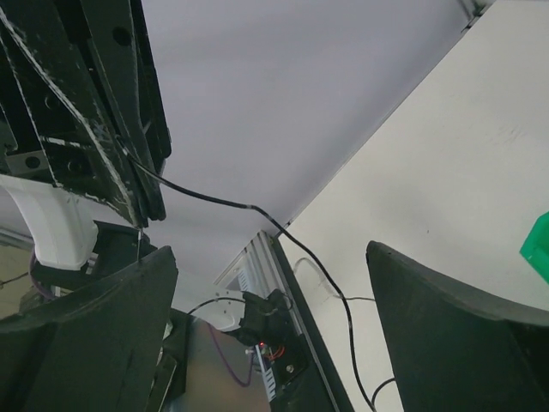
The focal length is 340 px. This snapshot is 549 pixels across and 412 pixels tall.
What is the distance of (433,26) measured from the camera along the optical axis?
0.74m

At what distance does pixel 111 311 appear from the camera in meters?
0.09

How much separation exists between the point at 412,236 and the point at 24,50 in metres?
0.57

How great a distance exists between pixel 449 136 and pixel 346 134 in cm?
27.9

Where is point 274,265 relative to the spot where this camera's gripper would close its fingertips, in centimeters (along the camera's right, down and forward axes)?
(-0.2, 11.8, 67.6)

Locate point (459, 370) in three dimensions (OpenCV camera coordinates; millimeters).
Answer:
(42, 37, 76)

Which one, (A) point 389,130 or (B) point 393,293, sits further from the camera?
(A) point 389,130

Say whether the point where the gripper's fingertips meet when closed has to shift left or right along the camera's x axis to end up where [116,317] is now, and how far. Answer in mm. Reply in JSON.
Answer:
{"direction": "left", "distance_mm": 42}

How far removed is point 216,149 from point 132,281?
69.5cm

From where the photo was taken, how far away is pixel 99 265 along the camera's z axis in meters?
0.44

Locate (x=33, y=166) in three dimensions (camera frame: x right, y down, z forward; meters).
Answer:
(-0.120, -0.022, 0.164)

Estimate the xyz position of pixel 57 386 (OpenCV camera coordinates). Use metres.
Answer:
(-0.044, 0.036, 0.067)

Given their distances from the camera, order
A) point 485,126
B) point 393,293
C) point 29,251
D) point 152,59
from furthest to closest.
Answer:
point 29,251 > point 485,126 > point 152,59 > point 393,293

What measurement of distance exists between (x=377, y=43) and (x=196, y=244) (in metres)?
0.66

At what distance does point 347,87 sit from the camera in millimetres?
774

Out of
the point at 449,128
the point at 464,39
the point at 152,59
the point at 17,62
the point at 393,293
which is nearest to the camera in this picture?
the point at 393,293

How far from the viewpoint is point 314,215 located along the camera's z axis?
2.628 feet

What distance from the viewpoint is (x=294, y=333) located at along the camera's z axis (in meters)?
0.67

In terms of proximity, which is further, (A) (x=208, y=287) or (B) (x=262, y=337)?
(B) (x=262, y=337)

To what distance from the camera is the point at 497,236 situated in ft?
1.55

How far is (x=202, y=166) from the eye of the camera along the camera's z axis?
786 millimetres

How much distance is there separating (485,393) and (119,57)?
0.16 m

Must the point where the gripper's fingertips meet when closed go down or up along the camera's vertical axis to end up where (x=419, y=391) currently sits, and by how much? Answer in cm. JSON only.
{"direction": "down", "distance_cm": 3.6}

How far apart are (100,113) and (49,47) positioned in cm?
3.4

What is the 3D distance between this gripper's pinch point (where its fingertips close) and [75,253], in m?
0.35

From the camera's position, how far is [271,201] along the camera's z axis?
89.7 cm

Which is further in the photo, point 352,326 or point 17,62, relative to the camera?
point 352,326
